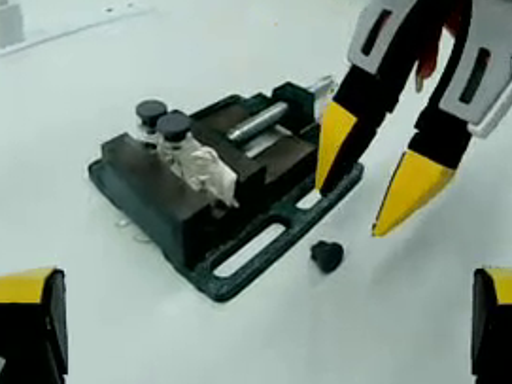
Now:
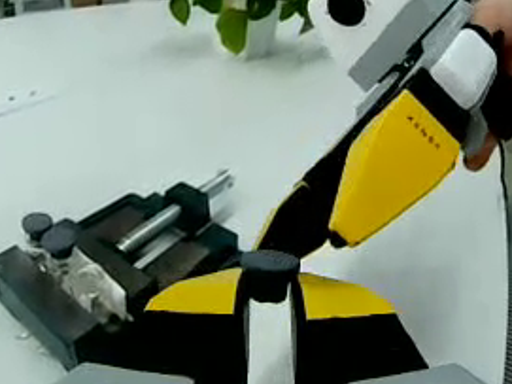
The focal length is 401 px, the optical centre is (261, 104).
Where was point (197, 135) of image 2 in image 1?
[296, 47]
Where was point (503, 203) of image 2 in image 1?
out of view
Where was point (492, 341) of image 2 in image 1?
out of view
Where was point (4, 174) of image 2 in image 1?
[106, 78]
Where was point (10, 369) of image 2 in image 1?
[110, 253]
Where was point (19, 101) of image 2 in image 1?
[117, 12]
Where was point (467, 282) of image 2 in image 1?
out of view
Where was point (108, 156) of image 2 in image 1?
[210, 62]
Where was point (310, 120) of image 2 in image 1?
hidden
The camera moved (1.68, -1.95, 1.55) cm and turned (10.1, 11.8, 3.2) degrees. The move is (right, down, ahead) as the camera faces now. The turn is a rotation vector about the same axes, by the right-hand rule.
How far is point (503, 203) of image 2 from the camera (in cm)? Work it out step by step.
Match in image 1: out of view, so can't triangulate
Depth by eye ~ 39.3 cm
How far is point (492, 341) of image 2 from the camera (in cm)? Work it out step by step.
Match in image 1: out of view, so can't triangulate
Depth by eye ~ 21.0 cm
